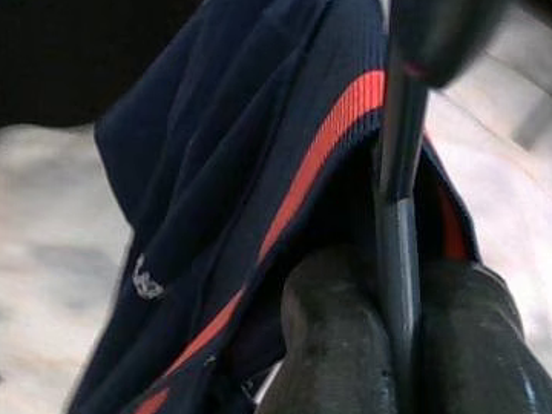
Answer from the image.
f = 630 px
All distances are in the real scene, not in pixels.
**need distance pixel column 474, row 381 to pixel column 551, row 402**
0.8 cm

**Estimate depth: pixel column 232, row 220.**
16.8 cm

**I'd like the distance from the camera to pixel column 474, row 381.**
5.9 cm

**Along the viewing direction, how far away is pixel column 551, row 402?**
5.7 cm

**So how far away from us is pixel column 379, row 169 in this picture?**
7.2 cm

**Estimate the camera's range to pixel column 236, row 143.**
16.3 cm

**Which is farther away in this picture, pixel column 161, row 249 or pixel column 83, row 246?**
pixel column 83, row 246

